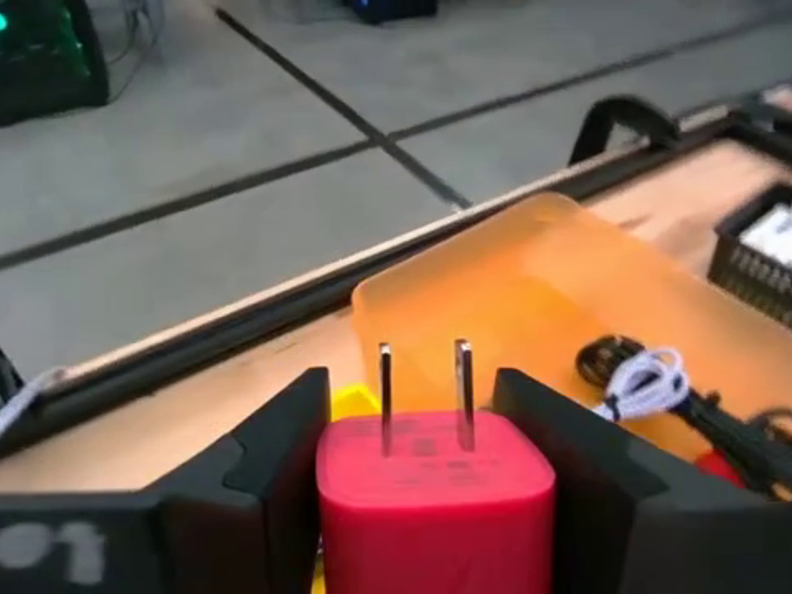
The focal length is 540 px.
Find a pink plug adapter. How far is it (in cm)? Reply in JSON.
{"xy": [436, 480], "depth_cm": 7.1}
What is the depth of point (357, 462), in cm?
7.6
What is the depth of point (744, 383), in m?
0.322
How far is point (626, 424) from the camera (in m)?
0.318
